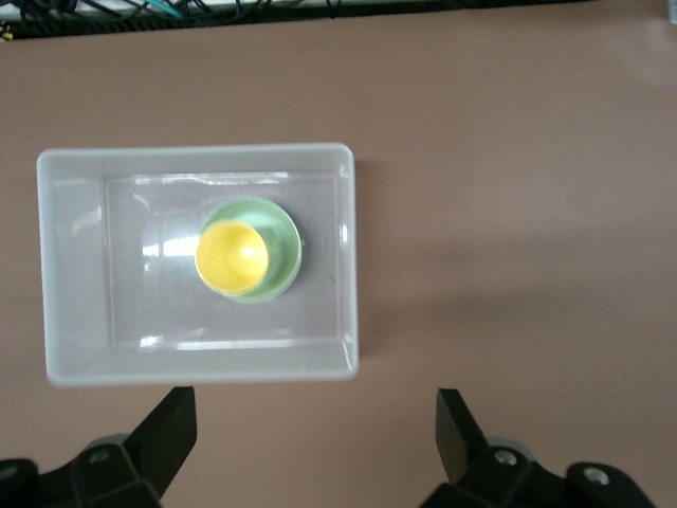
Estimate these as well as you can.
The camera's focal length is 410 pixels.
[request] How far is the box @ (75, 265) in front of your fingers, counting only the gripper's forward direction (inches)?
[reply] around 12 in
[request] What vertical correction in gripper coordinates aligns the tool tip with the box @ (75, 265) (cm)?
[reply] 3 cm up
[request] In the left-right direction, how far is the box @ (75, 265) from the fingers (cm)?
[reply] 29 cm to the left
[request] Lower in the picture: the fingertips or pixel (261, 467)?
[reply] pixel (261, 467)
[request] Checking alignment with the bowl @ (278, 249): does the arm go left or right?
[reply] left
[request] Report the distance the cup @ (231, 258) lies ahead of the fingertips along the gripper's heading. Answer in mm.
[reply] around 285 mm
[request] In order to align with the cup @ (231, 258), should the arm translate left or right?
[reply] left
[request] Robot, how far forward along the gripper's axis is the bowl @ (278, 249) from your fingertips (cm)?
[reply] around 29 cm
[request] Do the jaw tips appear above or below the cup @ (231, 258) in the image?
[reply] below
